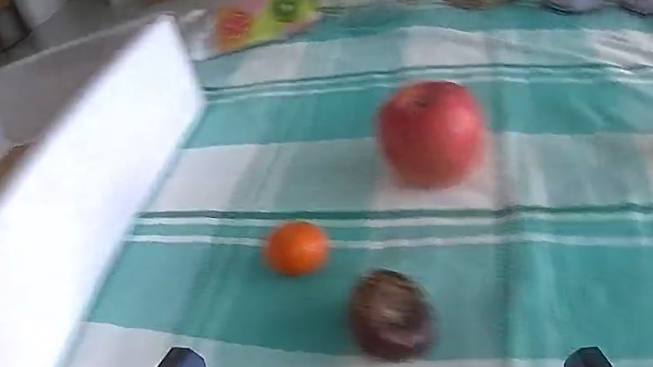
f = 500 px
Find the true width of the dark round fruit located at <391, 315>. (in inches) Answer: 1.5 inches
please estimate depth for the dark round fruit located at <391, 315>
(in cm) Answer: 22.1 centimetres
